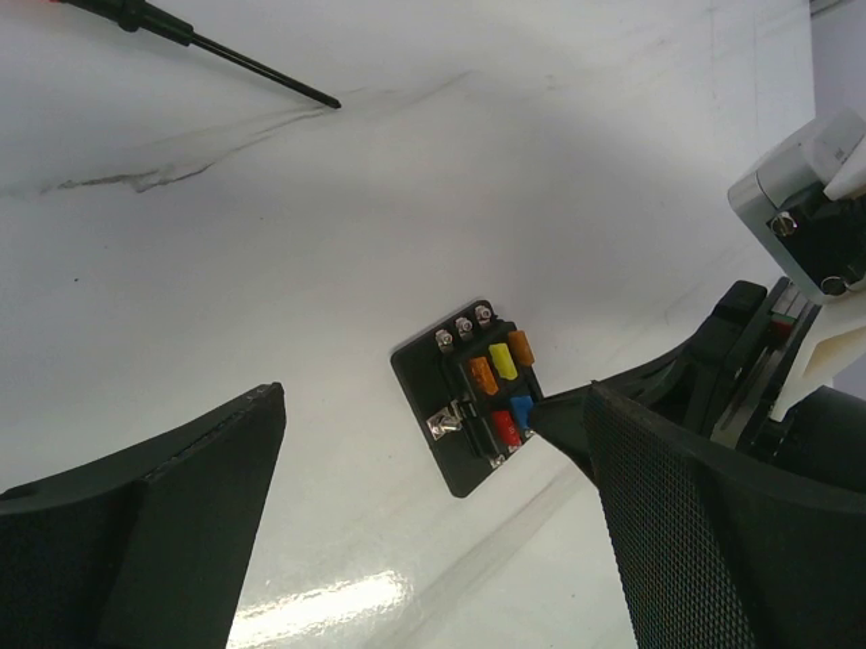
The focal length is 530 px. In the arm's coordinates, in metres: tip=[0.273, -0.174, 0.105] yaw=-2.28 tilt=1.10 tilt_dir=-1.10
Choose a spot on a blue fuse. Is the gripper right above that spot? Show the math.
Blue fuse: pixel (521, 404)
Spot straight below the gripper: (283, 386)
Gap right in the image ≈ 0.116 m
Gap up in the image ≈ -0.010 m
Image right, in the arm's axes = (cos(yaw), sin(yaw)) = (cos(-2.28), sin(-2.28)) = (-0.651, -0.759)
Image up, in the arm's axes = (-sin(yaw), cos(yaw)) = (0.759, -0.651)
Move = gap right · image right + gap up · image up = 0.116 · (-0.651, -0.759) + (-0.010) · (0.759, -0.651) = (-0.083, -0.082) m
Goal = tip + move = (0.273, -0.174) + (-0.083, -0.082) = (0.190, -0.256) m
Length of the move = √((-0.083)² + (-0.082)²) = 0.117 m
Lined up (within 0.02 m)? 0.117 ≥ 0.02, so no
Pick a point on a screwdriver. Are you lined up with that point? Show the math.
Screwdriver: pixel (164, 20)
Spot straight below the gripper: (283, 386)
Gap right in the image ≈ -0.055 m
Gap up in the image ≈ 0.138 m
Image right, in the arm's axes = (cos(yaw), sin(yaw)) = (cos(-2.28), sin(-2.28)) = (-0.651, -0.759)
Image up, in the arm's axes = (-sin(yaw), cos(yaw)) = (0.759, -0.651)
Move = gap right · image right + gap up · image up = -0.055 · (-0.651, -0.759) + 0.138 · (0.759, -0.651) = (0.141, -0.048) m
Goal = tip + move = (0.273, -0.174) + (0.141, -0.048) = (0.414, -0.222) m
Length of the move = √(0.141² + (-0.048)²) = 0.149 m
Lined up (within 0.02 m)? 0.149 ≥ 0.02, so no
